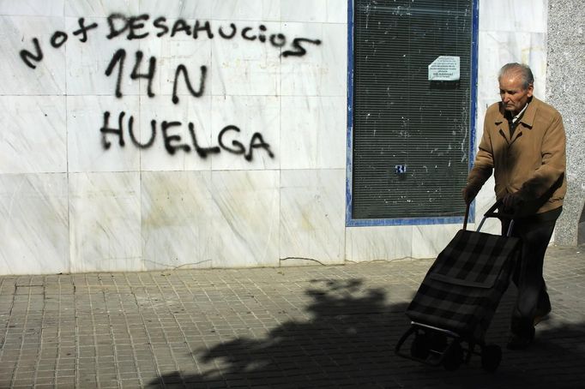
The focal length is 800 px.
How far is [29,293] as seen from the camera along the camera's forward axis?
7246 mm

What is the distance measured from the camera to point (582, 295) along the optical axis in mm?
7574

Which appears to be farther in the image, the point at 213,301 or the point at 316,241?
the point at 316,241

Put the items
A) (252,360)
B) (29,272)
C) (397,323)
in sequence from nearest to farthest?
(252,360), (397,323), (29,272)

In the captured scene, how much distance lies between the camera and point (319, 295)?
7473 mm

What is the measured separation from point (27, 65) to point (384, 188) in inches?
154

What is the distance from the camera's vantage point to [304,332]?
629 cm

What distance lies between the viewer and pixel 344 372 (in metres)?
5.42

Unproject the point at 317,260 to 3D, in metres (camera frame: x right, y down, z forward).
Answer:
(0.27, 0.70, 8.63)

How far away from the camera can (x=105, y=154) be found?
796cm

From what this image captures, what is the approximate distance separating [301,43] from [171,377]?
4.31 metres

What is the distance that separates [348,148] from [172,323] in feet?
10.2

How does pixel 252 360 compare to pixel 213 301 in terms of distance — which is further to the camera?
pixel 213 301

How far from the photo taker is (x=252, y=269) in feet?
27.6

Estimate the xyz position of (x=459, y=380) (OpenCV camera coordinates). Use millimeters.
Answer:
(1092, 1215, 5266)

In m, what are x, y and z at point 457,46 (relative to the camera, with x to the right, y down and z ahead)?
(1.84, -1.65, 8.95)

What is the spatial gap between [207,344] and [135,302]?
54.5 inches

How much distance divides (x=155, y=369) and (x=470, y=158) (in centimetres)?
503

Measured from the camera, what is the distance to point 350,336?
6223 millimetres

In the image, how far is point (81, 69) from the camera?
7.84m

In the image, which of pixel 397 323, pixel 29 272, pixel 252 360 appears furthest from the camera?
pixel 29 272

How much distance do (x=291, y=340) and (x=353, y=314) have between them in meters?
0.96

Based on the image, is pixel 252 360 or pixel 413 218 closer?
pixel 252 360
